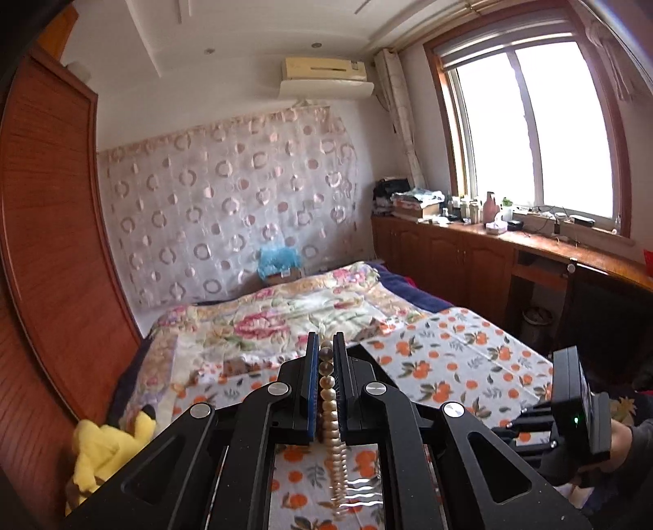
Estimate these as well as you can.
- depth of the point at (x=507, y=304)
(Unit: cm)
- 119.9 cm
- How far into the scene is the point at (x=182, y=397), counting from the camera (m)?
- 0.390 m
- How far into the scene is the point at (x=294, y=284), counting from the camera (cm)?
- 152.9 cm
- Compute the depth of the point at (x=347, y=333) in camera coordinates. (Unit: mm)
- 1018 mm
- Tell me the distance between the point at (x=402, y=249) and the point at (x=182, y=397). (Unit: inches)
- 78.3 in
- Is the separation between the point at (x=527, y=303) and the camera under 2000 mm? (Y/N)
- Y
